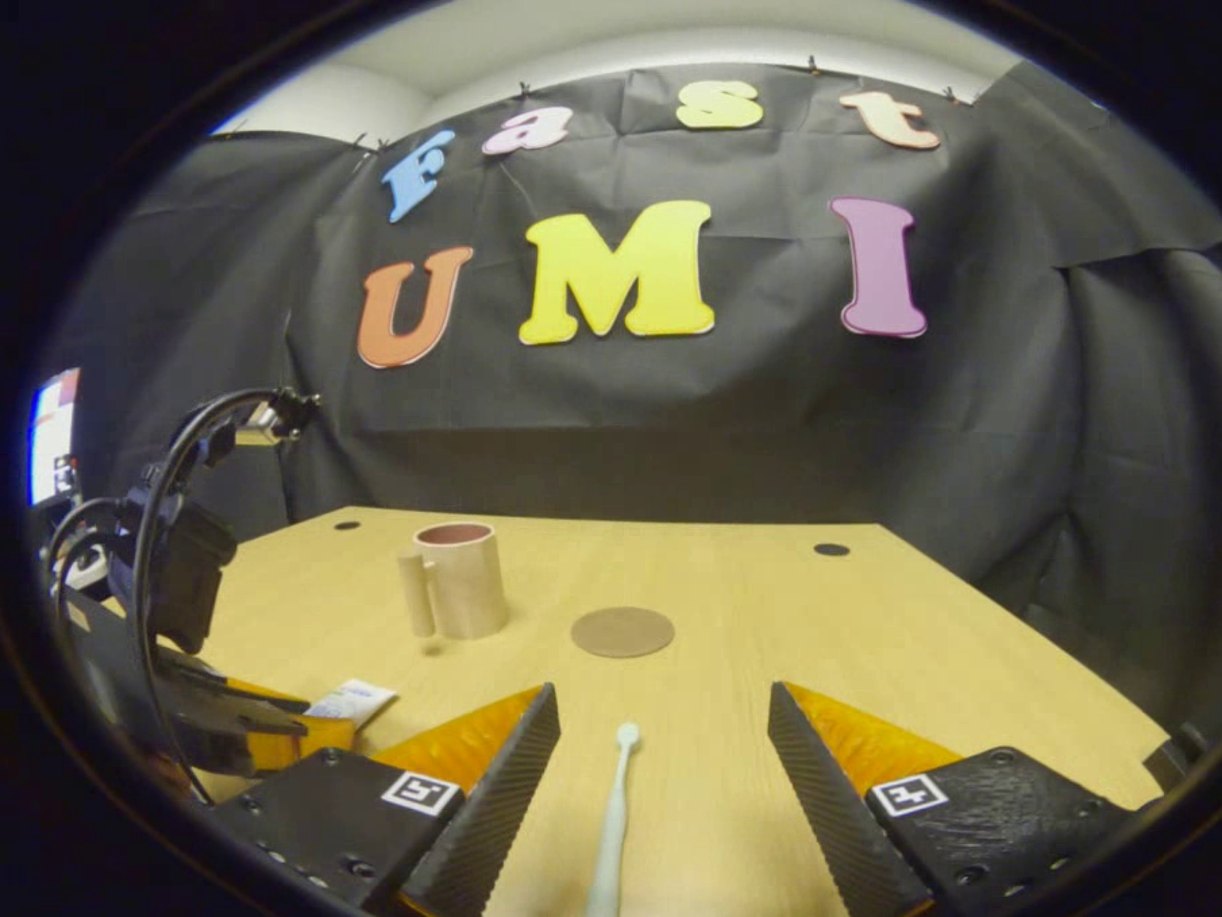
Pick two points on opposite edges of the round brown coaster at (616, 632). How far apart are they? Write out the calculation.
Actual size ≈ 8.9 cm
Edges: (571, 632), (674, 632)
Size in the image = 674 - 571 = 103 px
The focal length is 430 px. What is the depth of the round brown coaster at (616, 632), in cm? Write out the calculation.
Distance from the camera = focal length · actual size / size in the image = 430 · 8.9 / 103 = 37.2 cm
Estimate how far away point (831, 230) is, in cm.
57.4
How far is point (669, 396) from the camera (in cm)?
67.1
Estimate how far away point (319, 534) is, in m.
0.608
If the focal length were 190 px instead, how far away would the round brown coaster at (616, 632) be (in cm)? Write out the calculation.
Distance from the camera = focal length · actual size / size in the image = 190 · 8.9 / 103 = 16.4 cm
